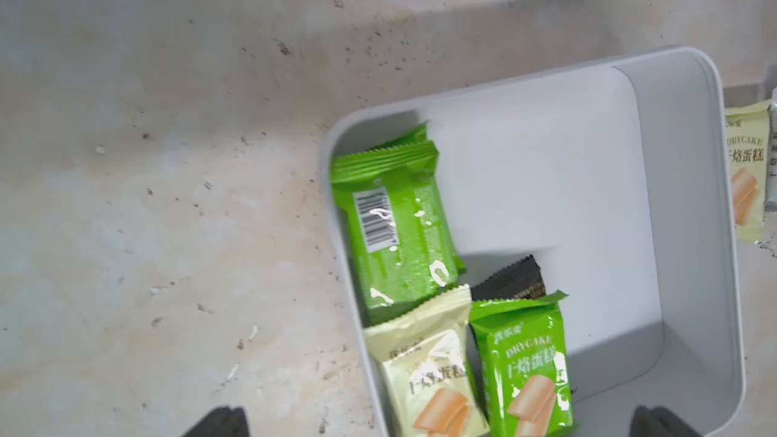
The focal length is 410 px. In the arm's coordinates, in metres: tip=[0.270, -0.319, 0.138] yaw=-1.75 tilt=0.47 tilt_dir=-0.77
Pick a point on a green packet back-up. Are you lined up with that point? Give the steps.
Green packet back-up: pixel (398, 238)
Going straight down, the gripper lands at: (364, 280)
Gap right in the picture ≈ 0.015 m
Gap up in the picture ≈ 0.017 m
Picture right, in the arm's axes = (cos(yaw), sin(yaw)) = (cos(-1.75), sin(-1.75)) = (-0.178, -0.984)
Picture up, in the arm's axes = (-sin(yaw), cos(yaw)) = (0.984, -0.178)
Move = gap right × picture right + gap up × picture up = 0.015 × (-0.178, -0.984) + 0.017 × (0.984, -0.178) = (0.014, -0.018) m
New position = tip + move = (0.270, -0.319) + (0.014, -0.018) = (0.284, -0.337) m
Length of the move = √(0.014² + (-0.018)²) = 0.023 m
Lined up (within 0.02 m)? 0.023 ≥ 0.02, so no
